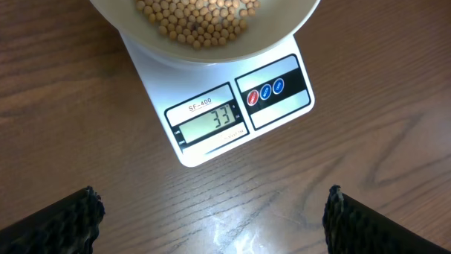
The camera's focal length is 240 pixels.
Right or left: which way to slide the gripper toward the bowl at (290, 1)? right
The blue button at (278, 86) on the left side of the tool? nope
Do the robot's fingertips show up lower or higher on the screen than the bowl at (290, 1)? lower
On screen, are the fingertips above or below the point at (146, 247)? above
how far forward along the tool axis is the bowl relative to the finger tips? around 13.2 centimetres
